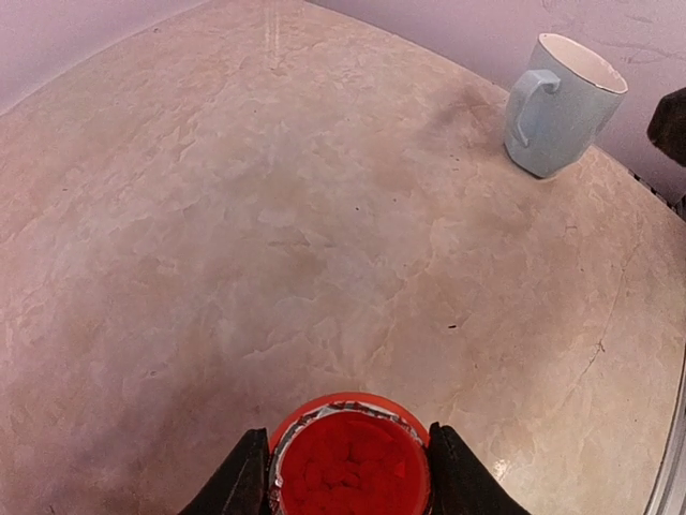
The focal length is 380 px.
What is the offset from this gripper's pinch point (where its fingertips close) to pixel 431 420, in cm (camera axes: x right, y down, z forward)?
(4.6, 3.8, 9.7)

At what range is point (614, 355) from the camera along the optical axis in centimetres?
22.1

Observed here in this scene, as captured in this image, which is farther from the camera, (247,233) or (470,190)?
(470,190)

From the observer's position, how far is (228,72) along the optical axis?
1.122 ft

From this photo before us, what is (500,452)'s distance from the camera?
0.601ft

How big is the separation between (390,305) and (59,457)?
0.722 ft

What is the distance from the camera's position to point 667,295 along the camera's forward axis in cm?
25.5

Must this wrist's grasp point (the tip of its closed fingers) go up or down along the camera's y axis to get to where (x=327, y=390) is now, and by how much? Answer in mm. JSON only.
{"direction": "down", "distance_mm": 20}

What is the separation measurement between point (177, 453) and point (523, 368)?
0.206m

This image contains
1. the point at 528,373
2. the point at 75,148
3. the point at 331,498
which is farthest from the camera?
the point at 75,148

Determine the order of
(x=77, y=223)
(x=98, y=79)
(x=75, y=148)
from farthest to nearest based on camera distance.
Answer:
(x=98, y=79) → (x=75, y=148) → (x=77, y=223)

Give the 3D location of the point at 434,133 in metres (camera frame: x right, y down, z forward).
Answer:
(0.080, -0.111, 0.318)

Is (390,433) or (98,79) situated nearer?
(390,433)

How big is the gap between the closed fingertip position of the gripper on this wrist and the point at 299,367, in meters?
0.109

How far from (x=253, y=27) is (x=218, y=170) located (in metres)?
0.261

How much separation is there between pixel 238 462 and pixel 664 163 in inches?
21.46

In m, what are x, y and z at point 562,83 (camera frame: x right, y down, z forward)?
(0.155, -0.124, 0.219)

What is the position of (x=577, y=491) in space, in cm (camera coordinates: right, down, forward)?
(14.2, 14.2, 16.9)

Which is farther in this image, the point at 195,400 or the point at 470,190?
the point at 470,190

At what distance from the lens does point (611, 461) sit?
17.9cm

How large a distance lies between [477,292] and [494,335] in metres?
0.031

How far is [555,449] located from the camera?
18.5 cm

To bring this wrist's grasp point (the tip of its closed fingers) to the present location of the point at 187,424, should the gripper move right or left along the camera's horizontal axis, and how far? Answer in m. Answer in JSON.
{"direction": "left", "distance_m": 0.084}

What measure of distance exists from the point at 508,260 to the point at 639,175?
0.316 metres

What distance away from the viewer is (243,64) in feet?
1.153

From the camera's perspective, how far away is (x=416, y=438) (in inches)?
3.46

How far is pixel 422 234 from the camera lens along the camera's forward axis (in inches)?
10.10
